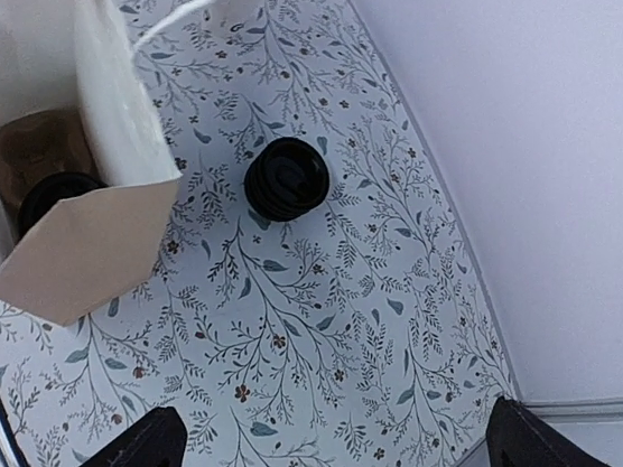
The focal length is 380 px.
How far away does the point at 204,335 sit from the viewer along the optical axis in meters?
0.398

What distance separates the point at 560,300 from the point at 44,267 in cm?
66.1

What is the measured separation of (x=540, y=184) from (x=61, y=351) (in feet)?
2.211

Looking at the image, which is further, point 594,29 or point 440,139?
point 440,139

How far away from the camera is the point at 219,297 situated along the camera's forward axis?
419mm

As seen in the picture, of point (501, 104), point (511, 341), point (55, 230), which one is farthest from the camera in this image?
point (511, 341)

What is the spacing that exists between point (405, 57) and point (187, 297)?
23.04 inches

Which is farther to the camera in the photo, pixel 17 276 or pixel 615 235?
pixel 615 235

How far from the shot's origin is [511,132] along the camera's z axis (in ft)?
1.767

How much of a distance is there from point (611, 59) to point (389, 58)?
0.432 m

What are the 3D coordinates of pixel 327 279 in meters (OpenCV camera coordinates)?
(0.021, 0.059, 0.488)

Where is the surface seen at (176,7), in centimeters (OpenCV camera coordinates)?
(-21.8, -35.7, 50.7)

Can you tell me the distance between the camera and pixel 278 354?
429mm

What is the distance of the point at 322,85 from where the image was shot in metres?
0.589

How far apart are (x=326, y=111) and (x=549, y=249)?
0.421 m

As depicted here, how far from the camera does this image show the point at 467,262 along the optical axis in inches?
24.53

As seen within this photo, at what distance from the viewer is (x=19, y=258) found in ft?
0.453

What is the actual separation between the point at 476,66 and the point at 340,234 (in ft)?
1.208

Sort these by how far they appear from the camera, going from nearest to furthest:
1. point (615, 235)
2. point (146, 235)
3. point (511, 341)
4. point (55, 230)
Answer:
point (55, 230) → point (146, 235) → point (615, 235) → point (511, 341)

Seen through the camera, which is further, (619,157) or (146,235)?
(619,157)

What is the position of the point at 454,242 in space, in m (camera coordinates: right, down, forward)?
(0.244, 0.015, 0.621)

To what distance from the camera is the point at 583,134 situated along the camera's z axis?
43.8 cm

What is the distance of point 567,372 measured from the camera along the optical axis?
53.1cm
